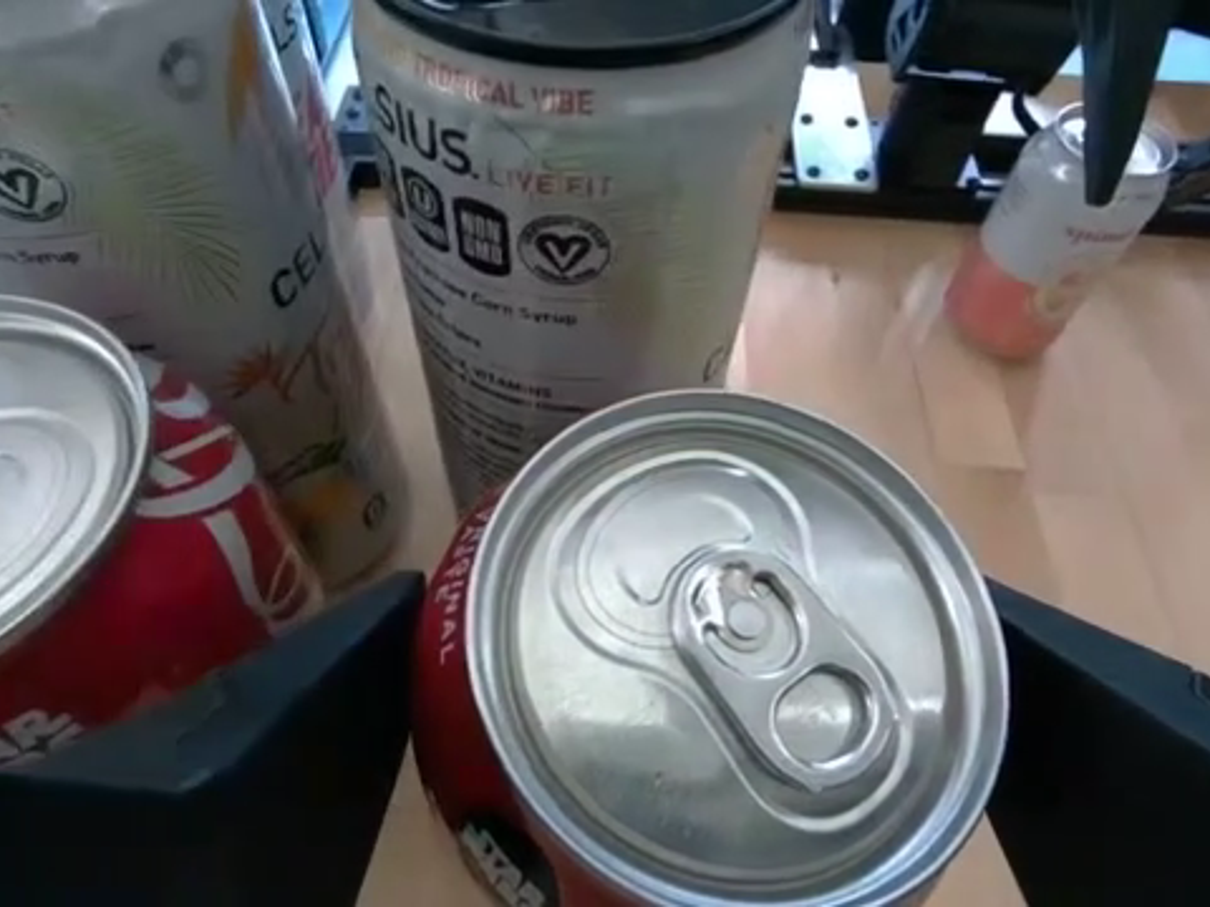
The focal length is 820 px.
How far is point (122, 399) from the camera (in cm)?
9.3
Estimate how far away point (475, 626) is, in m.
0.076
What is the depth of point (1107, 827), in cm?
7.1
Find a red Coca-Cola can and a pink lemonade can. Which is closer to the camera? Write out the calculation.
Red Coca-Cola can: at (39, 558), depth ~ 8.2 cm
Pink lemonade can: at (1052, 240), depth ~ 39.0 cm
Comparison: 8.2 < 39.0
Closer: red Coca-Cola can
